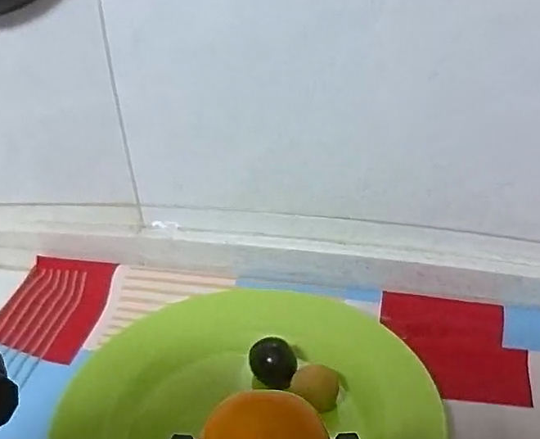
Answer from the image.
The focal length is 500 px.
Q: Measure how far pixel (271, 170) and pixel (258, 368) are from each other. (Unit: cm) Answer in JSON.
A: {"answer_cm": 13}
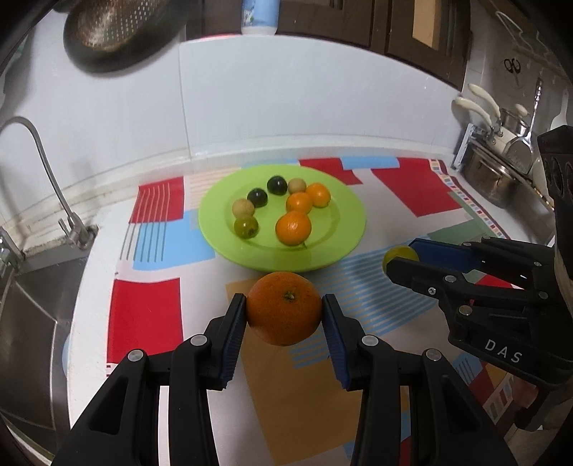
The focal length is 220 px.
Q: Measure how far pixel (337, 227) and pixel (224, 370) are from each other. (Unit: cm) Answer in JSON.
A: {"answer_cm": 23}
